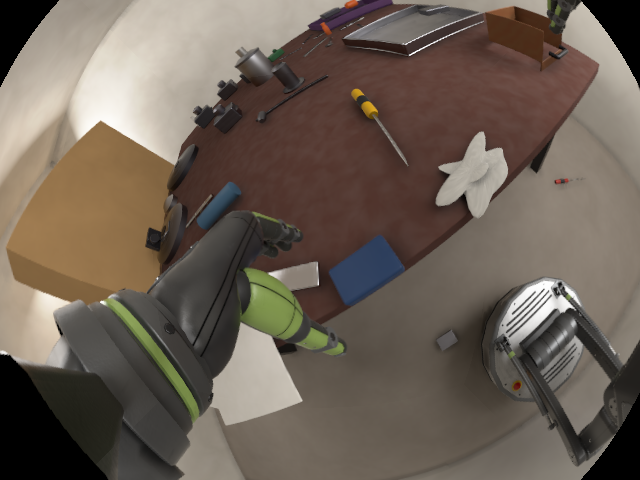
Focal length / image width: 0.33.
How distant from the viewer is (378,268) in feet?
1.034

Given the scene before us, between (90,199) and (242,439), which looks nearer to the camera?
(90,199)

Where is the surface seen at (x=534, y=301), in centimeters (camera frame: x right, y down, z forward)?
(82.8, 23.7, 50.0)

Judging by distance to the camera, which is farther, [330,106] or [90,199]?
[90,199]

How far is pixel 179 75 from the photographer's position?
127.7cm

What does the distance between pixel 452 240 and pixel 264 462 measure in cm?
210.3

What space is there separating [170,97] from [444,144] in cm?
234.4

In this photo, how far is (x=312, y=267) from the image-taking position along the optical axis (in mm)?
399

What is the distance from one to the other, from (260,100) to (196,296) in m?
1.144

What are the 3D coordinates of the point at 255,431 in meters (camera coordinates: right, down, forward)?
(-0.503, 1.495, 1.137)

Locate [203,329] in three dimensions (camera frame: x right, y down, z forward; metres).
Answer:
(-0.041, 0.031, 0.062)

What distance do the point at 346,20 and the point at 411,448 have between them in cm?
260.3

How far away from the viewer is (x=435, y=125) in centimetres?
36.9

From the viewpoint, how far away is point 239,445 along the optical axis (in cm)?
114.2

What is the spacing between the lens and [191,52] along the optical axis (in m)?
1.158

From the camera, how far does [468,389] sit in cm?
67.8

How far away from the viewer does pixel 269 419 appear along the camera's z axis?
1129mm

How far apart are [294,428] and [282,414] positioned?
5.22 inches

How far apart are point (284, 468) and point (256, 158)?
1.984 meters

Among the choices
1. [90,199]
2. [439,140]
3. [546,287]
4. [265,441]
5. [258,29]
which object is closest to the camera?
[439,140]

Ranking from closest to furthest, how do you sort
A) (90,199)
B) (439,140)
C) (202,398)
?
(202,398) → (439,140) → (90,199)

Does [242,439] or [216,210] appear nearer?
[216,210]

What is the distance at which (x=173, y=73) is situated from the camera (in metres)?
1.228
